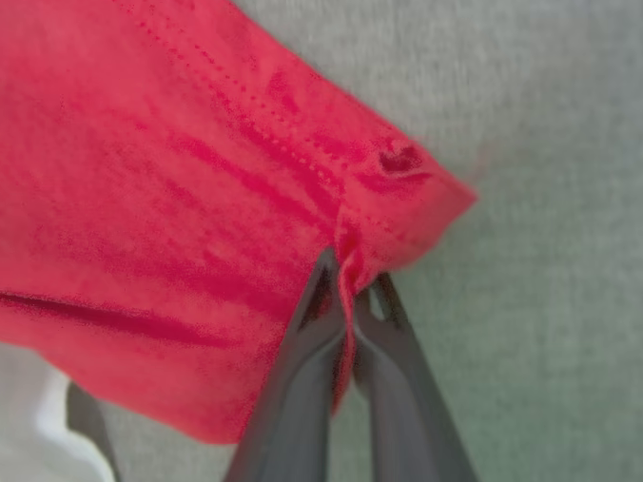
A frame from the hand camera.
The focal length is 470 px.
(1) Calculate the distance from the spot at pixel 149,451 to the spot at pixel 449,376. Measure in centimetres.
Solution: 7.9
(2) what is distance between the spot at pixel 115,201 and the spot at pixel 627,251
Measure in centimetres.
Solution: 12.4
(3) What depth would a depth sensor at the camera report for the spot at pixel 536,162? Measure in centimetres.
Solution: 10.4
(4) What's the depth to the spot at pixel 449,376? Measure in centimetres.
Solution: 11.1
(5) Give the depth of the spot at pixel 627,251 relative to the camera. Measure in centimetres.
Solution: 10.1
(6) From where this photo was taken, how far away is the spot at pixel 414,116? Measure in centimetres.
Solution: 10.8
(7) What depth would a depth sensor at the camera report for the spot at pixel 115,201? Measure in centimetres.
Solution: 11.9
